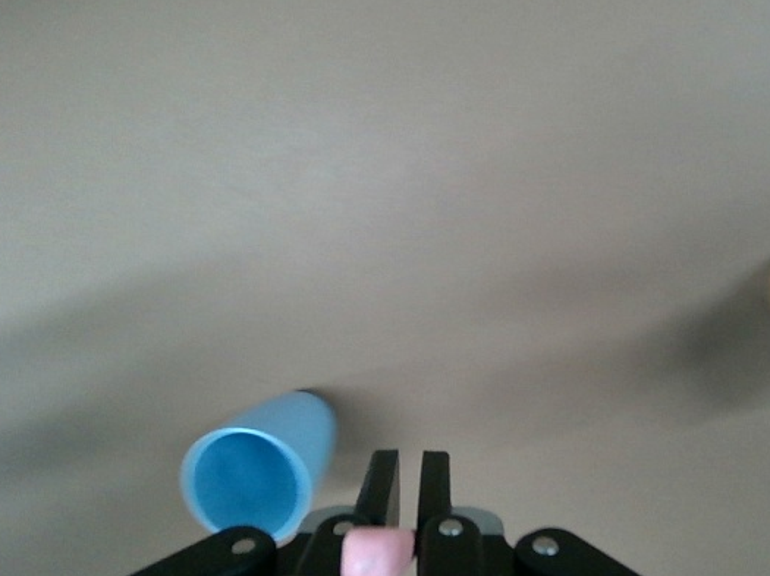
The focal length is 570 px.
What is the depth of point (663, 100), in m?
0.397
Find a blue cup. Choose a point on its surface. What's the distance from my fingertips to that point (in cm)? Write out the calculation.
Where the fingertips would meet: at (413, 485), depth ≈ 16.4 cm
Blue cup: at (253, 474), depth ≈ 40.2 cm
Ahead = object depth − fingertip depth = 40.2 − 16.4 = 23.8 cm
Right of the fingertips ≈ -13.0 cm
Down from the fingertips ≈ 7.9 cm
Total distance = √(ahead² + right² + down²) = √(23.8² + (-13.0)² + 7.9²) = 28.2 cm
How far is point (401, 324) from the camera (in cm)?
43.8
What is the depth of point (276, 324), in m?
0.445
